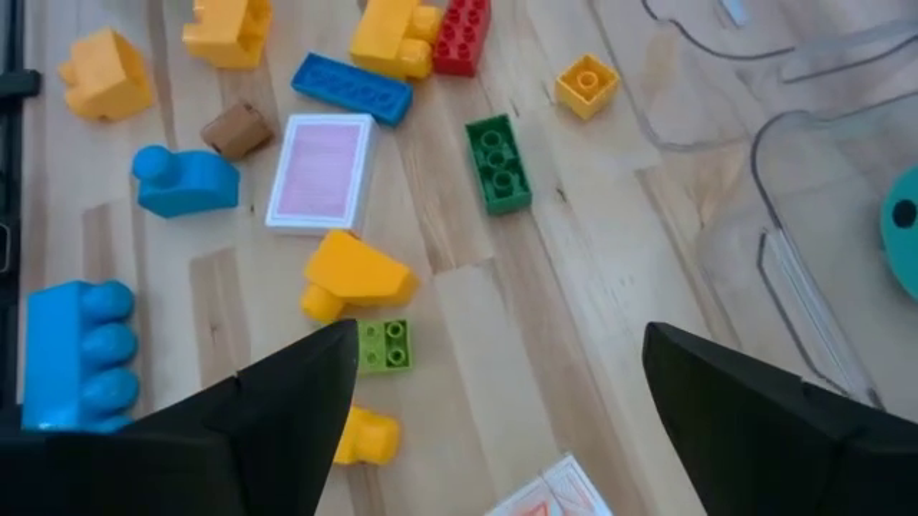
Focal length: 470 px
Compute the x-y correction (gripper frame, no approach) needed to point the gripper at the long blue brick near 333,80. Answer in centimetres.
left: 11.2 and up: 5.9

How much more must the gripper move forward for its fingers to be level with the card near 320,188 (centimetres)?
23.4

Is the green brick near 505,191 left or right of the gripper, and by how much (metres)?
right: 0.020

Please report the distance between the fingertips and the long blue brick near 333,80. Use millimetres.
327

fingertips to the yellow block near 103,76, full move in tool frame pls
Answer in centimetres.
left: 30.3, up: 6.3 and forward: 31.0

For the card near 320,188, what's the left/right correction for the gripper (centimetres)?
left: 11.1

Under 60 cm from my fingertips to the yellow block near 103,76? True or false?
true

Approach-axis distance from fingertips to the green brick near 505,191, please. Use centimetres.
21.3

